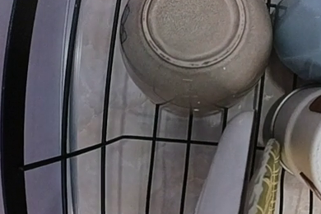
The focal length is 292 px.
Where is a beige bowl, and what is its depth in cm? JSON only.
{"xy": [194, 33], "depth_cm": 15.7}
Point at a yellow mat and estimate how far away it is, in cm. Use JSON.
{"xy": [265, 193], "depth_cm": 11.7}
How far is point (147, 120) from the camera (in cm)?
24.8
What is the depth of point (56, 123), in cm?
28.9
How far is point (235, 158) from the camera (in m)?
0.095
